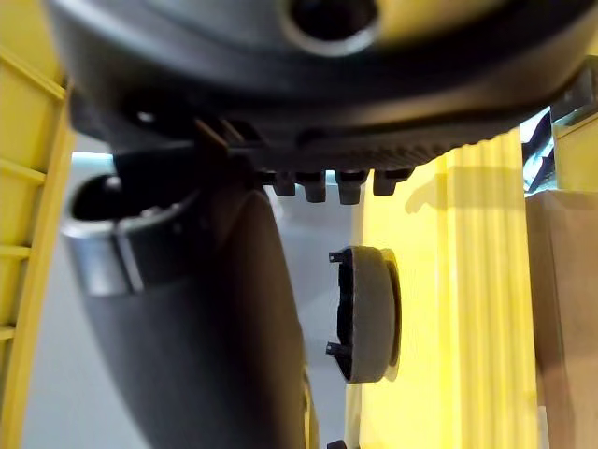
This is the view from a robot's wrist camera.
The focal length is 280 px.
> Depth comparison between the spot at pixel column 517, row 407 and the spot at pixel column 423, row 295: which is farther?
the spot at pixel column 423, row 295
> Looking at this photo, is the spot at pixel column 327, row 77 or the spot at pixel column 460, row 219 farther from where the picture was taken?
the spot at pixel column 460, row 219
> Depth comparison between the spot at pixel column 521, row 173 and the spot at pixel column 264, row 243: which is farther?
the spot at pixel column 521, row 173
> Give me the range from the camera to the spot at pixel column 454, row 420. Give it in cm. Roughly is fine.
14 cm
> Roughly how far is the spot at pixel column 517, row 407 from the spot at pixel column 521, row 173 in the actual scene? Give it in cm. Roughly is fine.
11 cm
